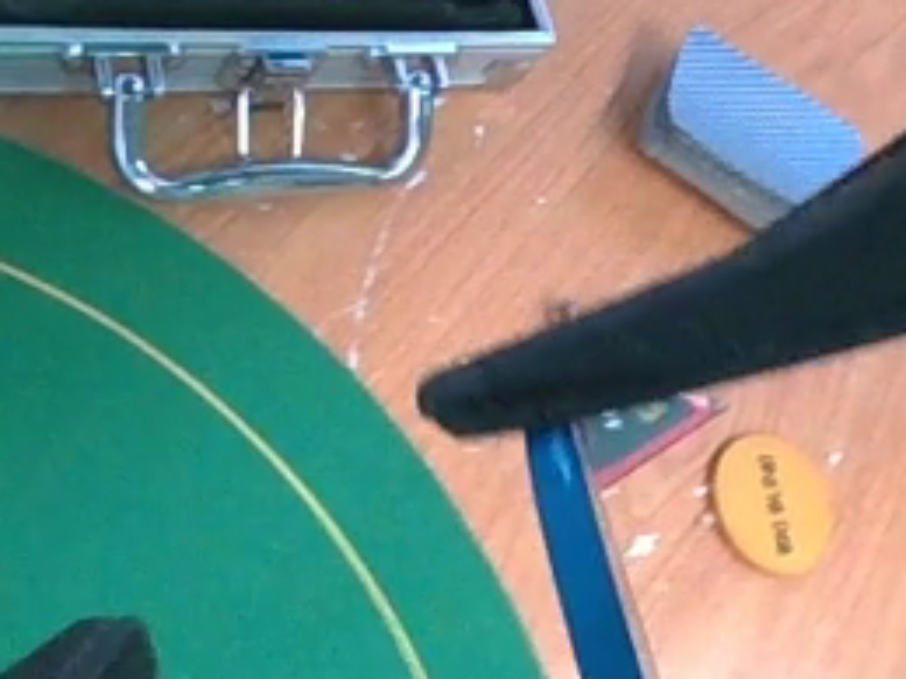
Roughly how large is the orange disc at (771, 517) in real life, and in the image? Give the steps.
Actual size ≈ 4.9 cm
Edge pixels: (771, 435), (771, 575)
Apparent size = 575 - 435 = 140 px
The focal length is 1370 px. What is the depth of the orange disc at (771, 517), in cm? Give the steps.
Depth = focal length × actual size / apparent size = 1370 × 4.9 / 140 = 48.0 cm
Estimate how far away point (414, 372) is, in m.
0.42
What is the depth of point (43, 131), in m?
0.40
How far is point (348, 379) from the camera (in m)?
0.41
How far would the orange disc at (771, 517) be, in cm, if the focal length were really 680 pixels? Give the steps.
Depth = focal length × actual size / apparent size = 680 × 4.9 / 140 = 23.8 cm
